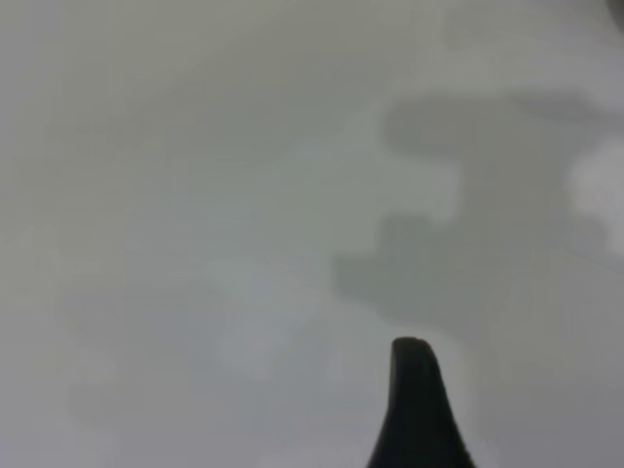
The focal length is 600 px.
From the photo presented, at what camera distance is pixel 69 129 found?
0.369 m

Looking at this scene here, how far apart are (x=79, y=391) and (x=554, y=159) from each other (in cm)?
32.1

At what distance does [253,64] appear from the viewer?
0.330 m

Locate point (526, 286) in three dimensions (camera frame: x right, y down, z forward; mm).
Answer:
(106, 23, 307)

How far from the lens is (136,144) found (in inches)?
14.06

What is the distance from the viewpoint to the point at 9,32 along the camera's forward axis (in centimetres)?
37.1

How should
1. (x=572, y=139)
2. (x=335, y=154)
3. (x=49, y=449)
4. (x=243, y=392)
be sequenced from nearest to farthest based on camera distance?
1. (x=572, y=139)
2. (x=335, y=154)
3. (x=243, y=392)
4. (x=49, y=449)

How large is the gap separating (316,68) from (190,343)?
7.07 inches

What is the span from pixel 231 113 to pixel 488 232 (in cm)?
15.5

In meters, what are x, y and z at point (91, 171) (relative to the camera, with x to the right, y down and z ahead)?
(-0.139, -0.043, 0.368)

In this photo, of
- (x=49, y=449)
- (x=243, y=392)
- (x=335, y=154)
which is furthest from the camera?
(x=49, y=449)

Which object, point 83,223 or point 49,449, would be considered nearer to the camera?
point 83,223

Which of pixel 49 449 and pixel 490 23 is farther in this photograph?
pixel 49 449

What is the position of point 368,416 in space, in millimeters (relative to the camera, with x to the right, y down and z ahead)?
(28, 100, 341)

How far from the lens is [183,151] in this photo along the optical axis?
349 mm

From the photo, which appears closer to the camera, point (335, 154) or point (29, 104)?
point (335, 154)

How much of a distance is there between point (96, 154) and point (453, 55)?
0.217 metres

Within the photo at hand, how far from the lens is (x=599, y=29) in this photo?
0.923ft

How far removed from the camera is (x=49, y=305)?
0.392 m

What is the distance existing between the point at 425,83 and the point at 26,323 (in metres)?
0.297

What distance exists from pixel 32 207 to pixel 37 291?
0.180 ft

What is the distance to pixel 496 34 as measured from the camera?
0.965 feet

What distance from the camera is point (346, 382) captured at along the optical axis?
1.123 feet
